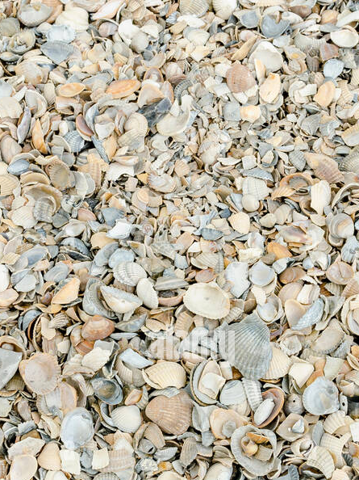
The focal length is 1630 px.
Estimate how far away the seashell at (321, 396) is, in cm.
103.2
